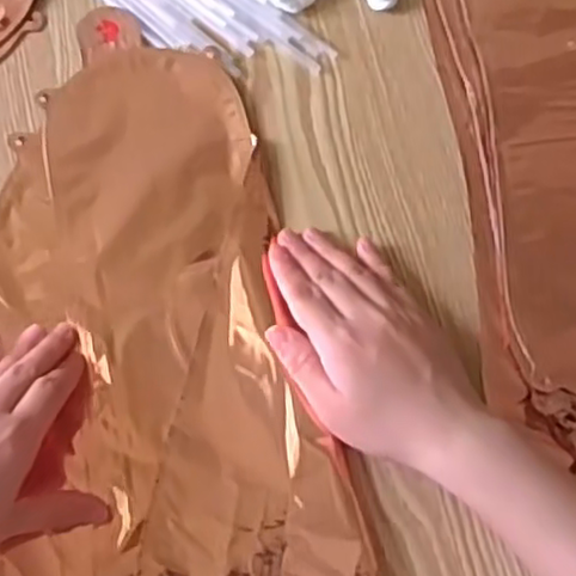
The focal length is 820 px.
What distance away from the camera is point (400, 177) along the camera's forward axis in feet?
1.635

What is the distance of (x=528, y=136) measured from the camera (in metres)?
0.510

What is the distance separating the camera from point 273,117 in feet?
1.647

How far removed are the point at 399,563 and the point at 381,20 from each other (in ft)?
1.083

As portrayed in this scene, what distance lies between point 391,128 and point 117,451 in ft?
0.830

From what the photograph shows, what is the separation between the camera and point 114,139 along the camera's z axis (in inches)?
19.23

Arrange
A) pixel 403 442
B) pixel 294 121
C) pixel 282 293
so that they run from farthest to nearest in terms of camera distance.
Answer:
1. pixel 294 121
2. pixel 282 293
3. pixel 403 442

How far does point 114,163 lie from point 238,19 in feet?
0.407

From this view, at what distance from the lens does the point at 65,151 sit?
48.3 centimetres

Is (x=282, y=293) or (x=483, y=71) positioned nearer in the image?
(x=282, y=293)

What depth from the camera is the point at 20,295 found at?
1.471 feet

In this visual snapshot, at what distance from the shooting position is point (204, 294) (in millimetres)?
457

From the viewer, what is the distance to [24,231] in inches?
18.23

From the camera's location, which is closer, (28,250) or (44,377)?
(44,377)

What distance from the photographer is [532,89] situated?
52.0cm

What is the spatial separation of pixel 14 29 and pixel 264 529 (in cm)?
34.3

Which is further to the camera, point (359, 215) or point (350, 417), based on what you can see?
point (359, 215)

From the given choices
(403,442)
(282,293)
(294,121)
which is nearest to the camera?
(403,442)

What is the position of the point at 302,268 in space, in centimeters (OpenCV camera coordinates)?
(0.7, -1.1, 45.2)

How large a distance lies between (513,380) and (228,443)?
160 mm

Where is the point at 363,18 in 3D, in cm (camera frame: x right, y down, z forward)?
(4.7, -17.3, 53.2)

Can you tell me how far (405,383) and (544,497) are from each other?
82mm

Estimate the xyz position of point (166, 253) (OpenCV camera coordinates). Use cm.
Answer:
(-7.1, -2.0, 46.6)
